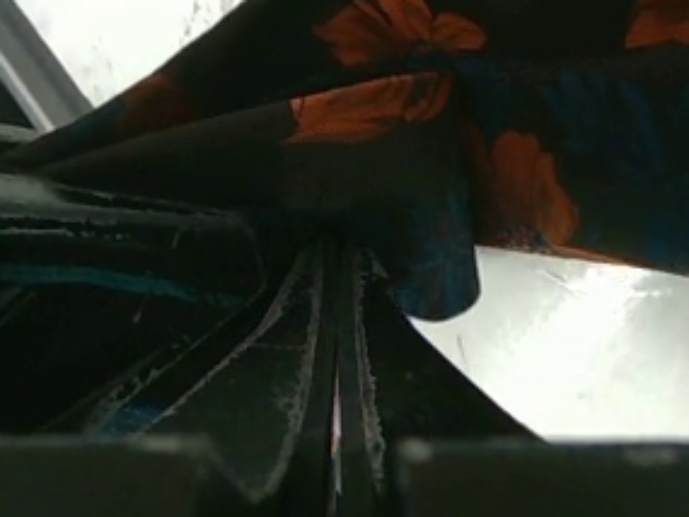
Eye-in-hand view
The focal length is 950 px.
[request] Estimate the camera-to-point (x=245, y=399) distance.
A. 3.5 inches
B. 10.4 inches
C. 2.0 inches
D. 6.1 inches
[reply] A
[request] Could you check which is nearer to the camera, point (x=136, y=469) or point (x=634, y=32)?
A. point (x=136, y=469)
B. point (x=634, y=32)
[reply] A
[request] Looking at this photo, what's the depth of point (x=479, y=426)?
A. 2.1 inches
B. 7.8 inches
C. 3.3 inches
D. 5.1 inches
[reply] C
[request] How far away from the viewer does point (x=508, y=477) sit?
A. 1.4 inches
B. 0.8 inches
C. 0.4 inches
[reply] A
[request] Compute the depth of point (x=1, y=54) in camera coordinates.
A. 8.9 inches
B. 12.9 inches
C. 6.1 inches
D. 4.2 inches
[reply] B
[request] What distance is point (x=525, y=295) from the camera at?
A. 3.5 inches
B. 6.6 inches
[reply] B
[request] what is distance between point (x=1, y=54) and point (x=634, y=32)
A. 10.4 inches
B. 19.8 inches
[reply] A
